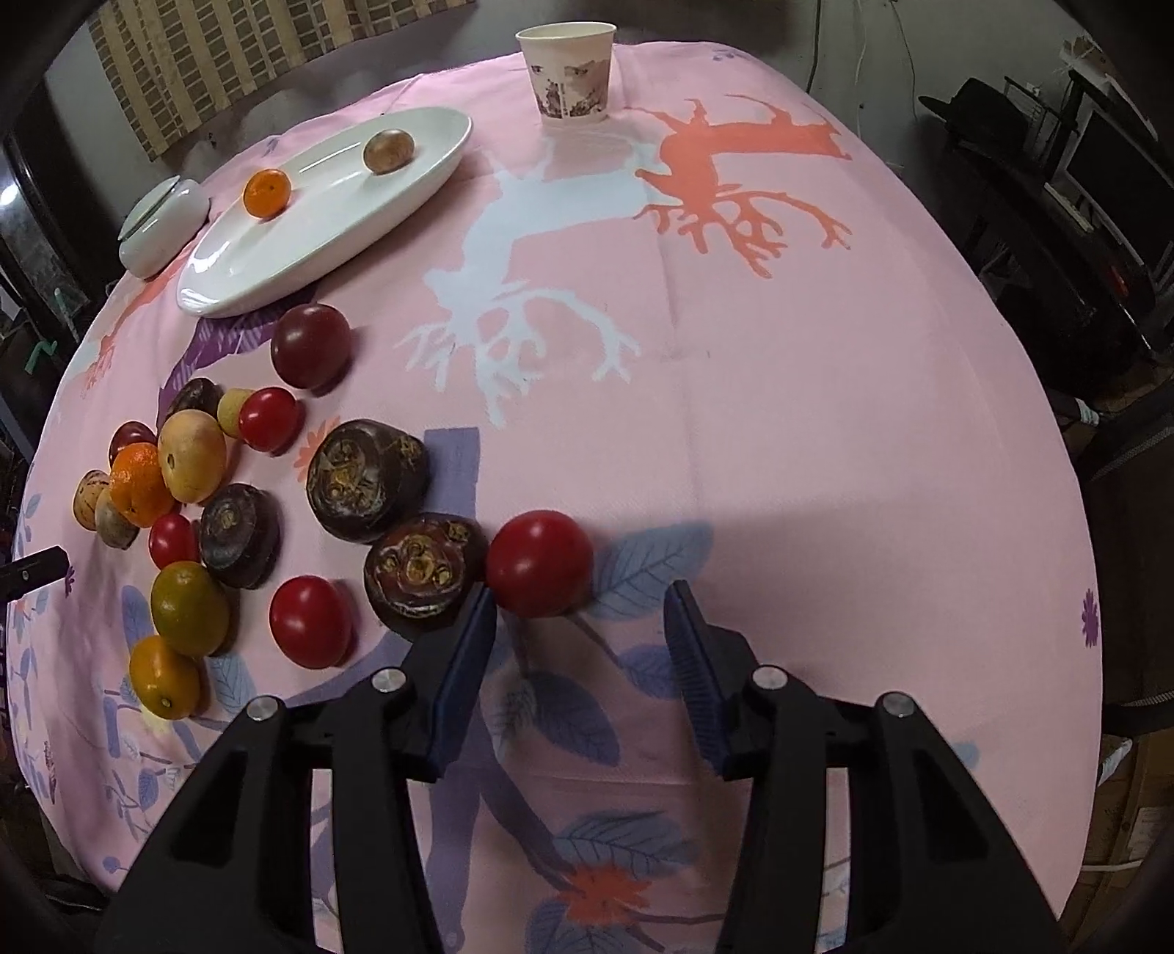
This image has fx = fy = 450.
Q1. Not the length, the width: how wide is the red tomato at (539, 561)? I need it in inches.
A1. 1.2

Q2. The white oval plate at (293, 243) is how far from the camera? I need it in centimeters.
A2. 24.8

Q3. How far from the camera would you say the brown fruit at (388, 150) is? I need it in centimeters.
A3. 25.0

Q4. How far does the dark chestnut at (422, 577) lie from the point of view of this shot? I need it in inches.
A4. 5.0

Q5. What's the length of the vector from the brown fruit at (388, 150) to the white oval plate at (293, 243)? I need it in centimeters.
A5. 10.0

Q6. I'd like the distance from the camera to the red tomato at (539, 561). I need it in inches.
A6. 4.6

